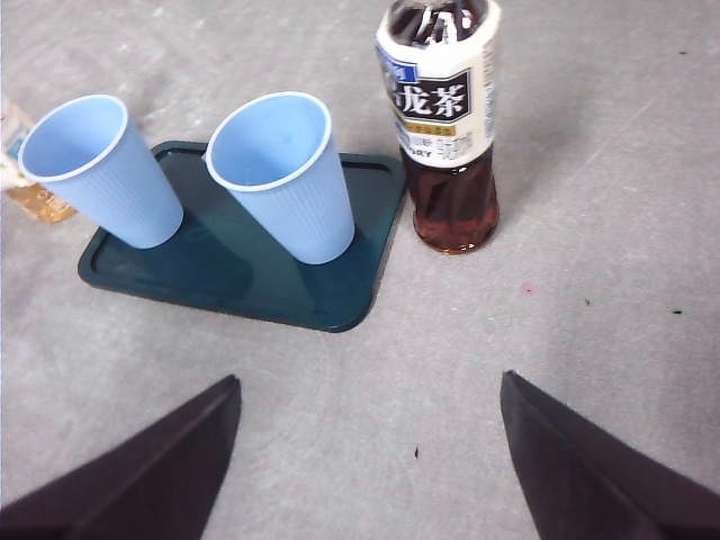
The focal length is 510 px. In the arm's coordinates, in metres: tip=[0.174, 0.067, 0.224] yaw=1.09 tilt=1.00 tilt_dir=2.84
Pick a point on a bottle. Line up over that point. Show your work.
Bottle: pixel (435, 44)
Spot straight below the gripper: (465, 523)
Offset right in the image ≈ 0.024 m (measured parallel to the ground, though from here the point appears left of the landing spot)
Offset up in the image ≈ 0.161 m
Image right, in the arm's axes = (cos(yaw), sin(yaw)) = (cos(1.09), sin(1.09)) = (0.462, 0.887)
Image up, in the arm's axes = (-sin(yaw), cos(yaw)) = (-0.887, 0.462)
Move = offset right × image right + offset up × image up = 0.024 × (0.462, 0.887) + 0.161 × (-0.887, 0.462) = (-0.132, 0.096) m
Target = tip + move = (0.174, 0.067) + (-0.132, 0.096) = (0.042, 0.163) m
Length of the move = √((-0.132)² + 0.096²) = 0.163 m
Already lined up (within 0.02 m)? 0.163 ≥ 0.02, so no
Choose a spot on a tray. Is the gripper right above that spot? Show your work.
Tray: pixel (221, 263)
Spot straight below the gripper: (465, 523)
Offset right in the image ≈ -0.172 m
Offset up in the image ≈ 0.189 m
Image right, in the arm's axes = (cos(yaw), sin(yaw)) = (cos(1.09), sin(1.09)) = (0.462, 0.887)
Image up, in the arm's axes = (-sin(yaw), cos(yaw)) = (-0.887, 0.462)
Move = offset right × image right + offset up × image up = -0.172 × (0.462, 0.887) + 0.189 × (-0.887, 0.462) = (-0.247, -0.065) m
Target = tip + move = (0.174, 0.067) + (-0.247, -0.065) = (-0.073, 0.002) m
Length of the move = √((-0.247)² + (-0.065)²) = 0.255 m
Lined up (within 0.02 m)? 0.255 ≥ 0.02, so no
